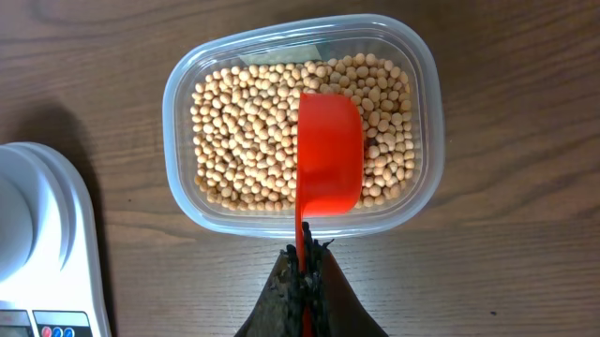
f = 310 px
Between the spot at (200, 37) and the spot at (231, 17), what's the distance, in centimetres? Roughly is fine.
They're about 3 centimetres apart.
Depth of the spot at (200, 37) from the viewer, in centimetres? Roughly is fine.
Roughly 26 centimetres.
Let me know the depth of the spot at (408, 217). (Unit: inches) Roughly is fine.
Depth: 6 inches.
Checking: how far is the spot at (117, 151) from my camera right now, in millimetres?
The camera is 285 millimetres from the spot at (117, 151).
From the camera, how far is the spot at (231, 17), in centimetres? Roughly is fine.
Depth: 25 centimetres.
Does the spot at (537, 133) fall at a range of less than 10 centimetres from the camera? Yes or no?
no
